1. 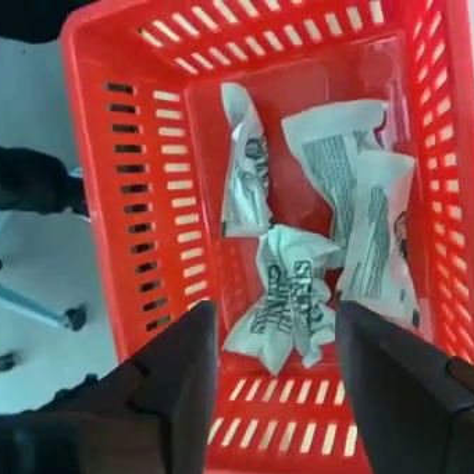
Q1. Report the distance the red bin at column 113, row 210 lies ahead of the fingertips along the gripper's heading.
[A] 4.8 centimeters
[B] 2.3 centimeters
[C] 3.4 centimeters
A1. [A] 4.8 centimeters

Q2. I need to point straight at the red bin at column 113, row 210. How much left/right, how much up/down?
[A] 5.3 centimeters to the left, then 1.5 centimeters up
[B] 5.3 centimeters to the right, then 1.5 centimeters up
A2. [A] 5.3 centimeters to the left, then 1.5 centimeters up

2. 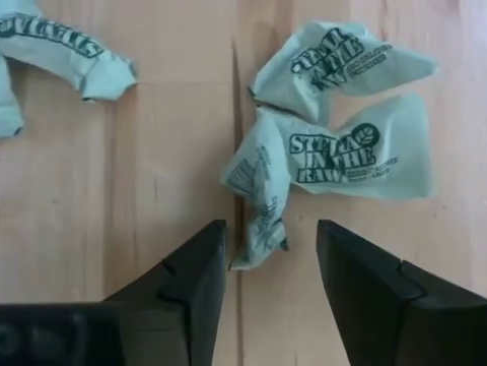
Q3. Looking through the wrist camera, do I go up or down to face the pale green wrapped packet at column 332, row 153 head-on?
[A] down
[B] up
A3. [B] up

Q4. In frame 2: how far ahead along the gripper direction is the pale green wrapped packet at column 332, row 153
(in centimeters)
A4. 0.8 centimeters

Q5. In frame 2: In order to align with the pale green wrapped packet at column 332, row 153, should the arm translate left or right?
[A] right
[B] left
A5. [A] right

